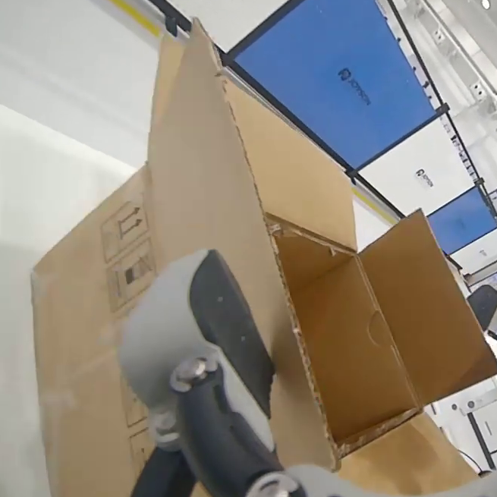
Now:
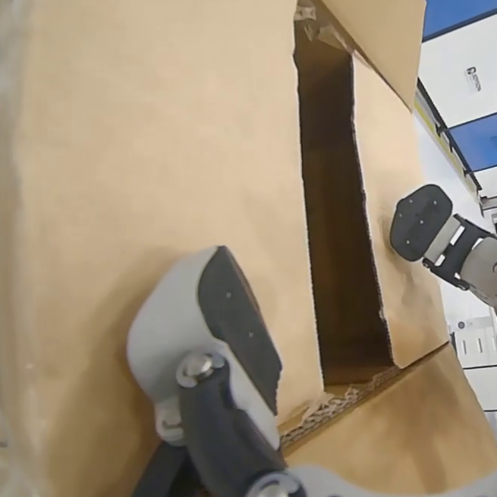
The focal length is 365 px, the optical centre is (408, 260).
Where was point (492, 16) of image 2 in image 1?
[423, 127]
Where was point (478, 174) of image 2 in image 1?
[454, 255]
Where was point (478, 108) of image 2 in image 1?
[436, 200]
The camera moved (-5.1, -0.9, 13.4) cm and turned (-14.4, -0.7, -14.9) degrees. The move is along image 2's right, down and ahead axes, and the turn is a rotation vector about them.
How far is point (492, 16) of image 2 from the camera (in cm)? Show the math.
Match in image 1: (423, 127)
Lens distortion: too large to triangulate
Depth ~ 278.4 cm
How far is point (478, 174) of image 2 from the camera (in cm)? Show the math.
Match in image 1: (454, 255)
Lens distortion: small
Corrected for the turn = (454, 255) rotated by (14.4, 0.7, 14.9) degrees = (472, 175)
Disparity in x = 472 - 478 = -6 px, too small to triangulate
Depth ~ 591.3 cm
